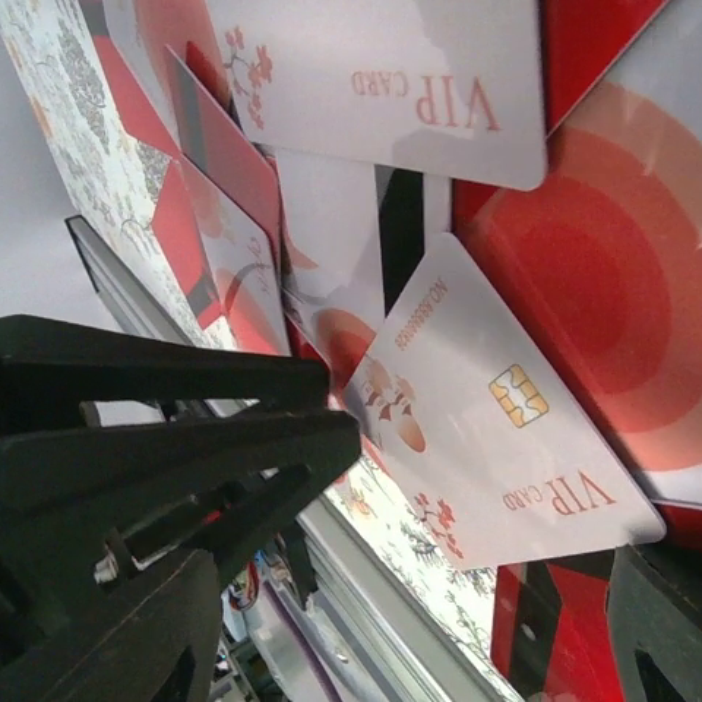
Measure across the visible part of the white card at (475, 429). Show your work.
Actual span ≈ 5.6 cm
Endpoints: (390, 312), (565, 554)
Span in pixels = √((565 - 390)² + (554 - 312)²) = 299 px
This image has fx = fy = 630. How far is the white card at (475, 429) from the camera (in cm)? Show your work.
Depth = focal length × actual span / span in pixels = 630 × 5.6 / 299 = 11.8 cm
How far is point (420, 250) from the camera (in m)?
0.106
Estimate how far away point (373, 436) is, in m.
0.163
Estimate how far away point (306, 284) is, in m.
0.155
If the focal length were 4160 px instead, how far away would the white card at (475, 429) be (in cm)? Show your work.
Depth = focal length × actual span / span in pixels = 4160 × 5.6 / 299 = 77.9 cm
